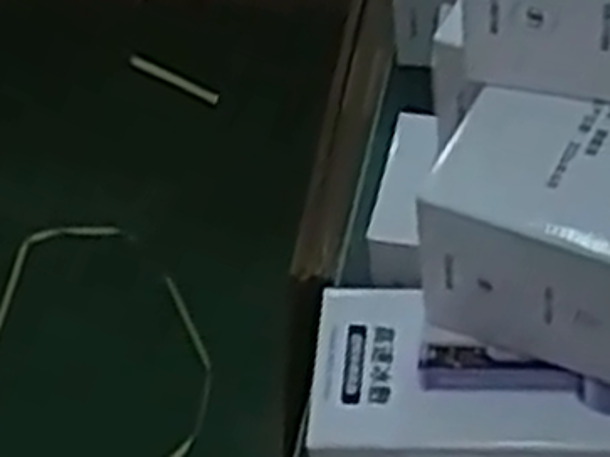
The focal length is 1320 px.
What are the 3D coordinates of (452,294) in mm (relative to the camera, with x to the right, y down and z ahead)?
(53, 24, 473)

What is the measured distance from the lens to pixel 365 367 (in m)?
0.488

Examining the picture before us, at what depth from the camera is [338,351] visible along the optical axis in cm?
49.4

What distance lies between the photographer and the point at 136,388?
179.9 cm

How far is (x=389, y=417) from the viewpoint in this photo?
470mm

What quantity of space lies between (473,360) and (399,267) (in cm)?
6.1

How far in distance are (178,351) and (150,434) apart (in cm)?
14.1

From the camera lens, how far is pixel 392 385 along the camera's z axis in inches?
18.87

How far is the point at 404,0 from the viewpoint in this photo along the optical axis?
756mm

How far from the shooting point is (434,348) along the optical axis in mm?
488

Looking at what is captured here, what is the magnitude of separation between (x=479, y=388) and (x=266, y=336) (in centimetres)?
122.2

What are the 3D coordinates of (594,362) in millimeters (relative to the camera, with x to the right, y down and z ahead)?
(102, 47, 459)

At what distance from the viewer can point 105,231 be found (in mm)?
1713

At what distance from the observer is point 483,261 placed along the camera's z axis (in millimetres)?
447

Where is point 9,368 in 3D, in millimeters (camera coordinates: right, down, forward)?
(-406, 194, 1865)

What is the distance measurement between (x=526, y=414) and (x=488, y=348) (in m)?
0.031
